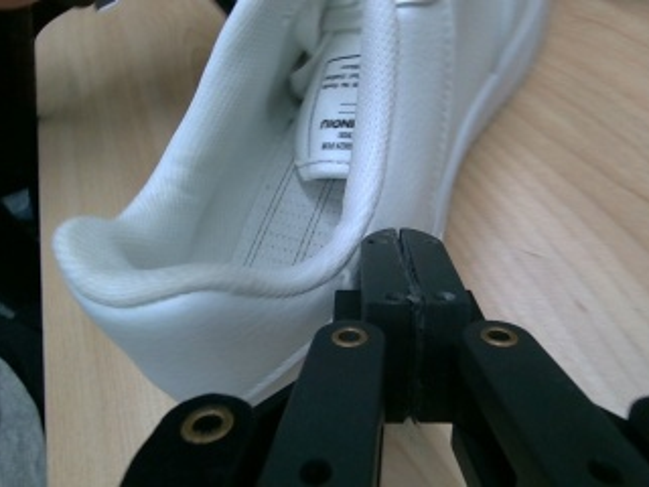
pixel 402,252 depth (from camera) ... 4 inches
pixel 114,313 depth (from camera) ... 4 inches
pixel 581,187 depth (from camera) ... 6 inches
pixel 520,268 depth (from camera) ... 6 inches
